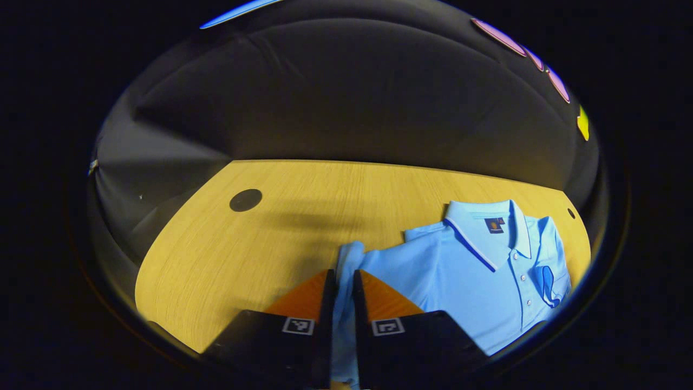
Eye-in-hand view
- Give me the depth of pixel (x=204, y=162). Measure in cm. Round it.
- 26 centimeters
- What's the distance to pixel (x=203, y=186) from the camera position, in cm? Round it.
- 25 centimeters
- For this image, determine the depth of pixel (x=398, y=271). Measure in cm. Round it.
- 15 centimeters
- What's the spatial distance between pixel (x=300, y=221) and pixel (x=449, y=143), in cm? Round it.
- 26 centimeters
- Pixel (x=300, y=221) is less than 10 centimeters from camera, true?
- no
